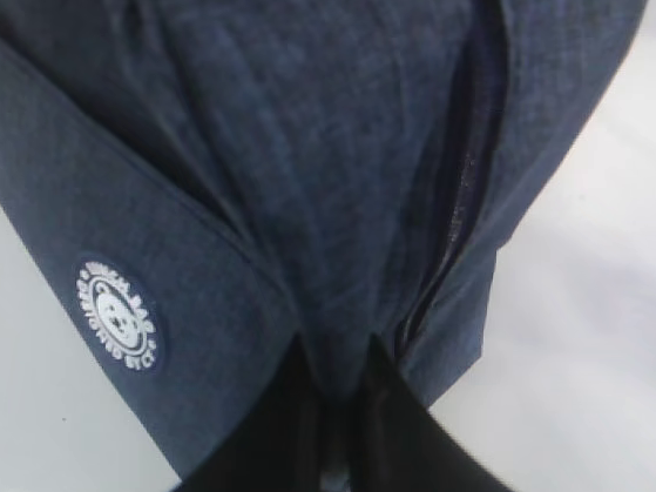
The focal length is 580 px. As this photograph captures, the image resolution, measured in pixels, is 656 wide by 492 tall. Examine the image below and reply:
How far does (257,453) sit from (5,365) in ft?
0.643

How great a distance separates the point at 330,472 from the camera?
11.2cm

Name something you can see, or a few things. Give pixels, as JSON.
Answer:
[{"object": "fabric", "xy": [337, 316]}, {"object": "bag", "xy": [303, 139]}]

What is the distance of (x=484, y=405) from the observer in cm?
24.1

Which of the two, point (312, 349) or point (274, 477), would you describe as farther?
point (312, 349)

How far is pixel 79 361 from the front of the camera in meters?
0.235

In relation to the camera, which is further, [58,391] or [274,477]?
[58,391]

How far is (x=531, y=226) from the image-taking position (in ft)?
0.957

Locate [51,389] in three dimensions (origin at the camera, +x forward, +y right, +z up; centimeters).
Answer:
(22.9, -10.8, -5.6)

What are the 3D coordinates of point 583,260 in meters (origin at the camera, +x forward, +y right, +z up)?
(0.283, 0.124, -0.007)

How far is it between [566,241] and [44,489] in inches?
9.80

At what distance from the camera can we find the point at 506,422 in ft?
0.781

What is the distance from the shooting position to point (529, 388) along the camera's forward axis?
0.808 feet

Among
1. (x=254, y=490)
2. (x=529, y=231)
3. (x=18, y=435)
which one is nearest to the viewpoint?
(x=254, y=490)

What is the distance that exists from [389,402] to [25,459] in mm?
181

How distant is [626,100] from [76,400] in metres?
0.333

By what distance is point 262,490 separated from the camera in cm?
6.9

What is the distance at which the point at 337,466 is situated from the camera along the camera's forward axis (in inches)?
4.43
